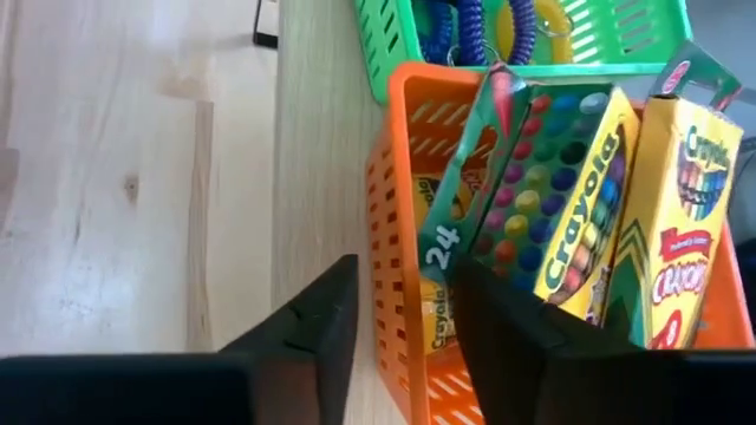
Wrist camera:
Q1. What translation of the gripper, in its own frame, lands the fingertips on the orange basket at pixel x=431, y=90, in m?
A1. It's 0.006 metres right, 0.050 metres up and 0.025 metres forward.

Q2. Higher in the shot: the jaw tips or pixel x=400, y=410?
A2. In the shot, the jaw tips appear higher than pixel x=400, y=410.

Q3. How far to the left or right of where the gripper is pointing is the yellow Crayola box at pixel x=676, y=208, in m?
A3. About 0.085 metres right.

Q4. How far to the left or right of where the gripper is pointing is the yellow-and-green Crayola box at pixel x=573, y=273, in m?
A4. About 0.046 metres right.

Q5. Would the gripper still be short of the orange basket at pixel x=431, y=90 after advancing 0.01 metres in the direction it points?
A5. yes

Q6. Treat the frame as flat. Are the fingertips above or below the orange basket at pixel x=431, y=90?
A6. The fingertips appear below the orange basket at pixel x=431, y=90 in the frame.

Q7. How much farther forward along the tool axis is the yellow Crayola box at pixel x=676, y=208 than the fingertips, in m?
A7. Around 0.019 metres to go.

